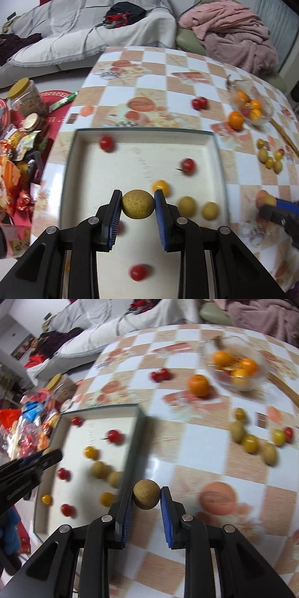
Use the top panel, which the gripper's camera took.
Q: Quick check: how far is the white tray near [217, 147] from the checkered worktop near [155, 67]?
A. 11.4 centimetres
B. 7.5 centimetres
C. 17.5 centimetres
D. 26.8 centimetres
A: D
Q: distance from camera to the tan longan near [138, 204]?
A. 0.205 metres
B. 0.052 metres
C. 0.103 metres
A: C
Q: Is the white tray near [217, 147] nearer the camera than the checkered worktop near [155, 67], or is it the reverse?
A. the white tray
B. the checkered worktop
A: A
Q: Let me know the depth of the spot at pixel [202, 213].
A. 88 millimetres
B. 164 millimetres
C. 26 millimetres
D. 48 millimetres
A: B
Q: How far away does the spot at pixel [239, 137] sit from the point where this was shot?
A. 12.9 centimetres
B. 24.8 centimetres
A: B
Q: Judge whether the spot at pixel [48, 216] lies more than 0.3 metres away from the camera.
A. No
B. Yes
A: A
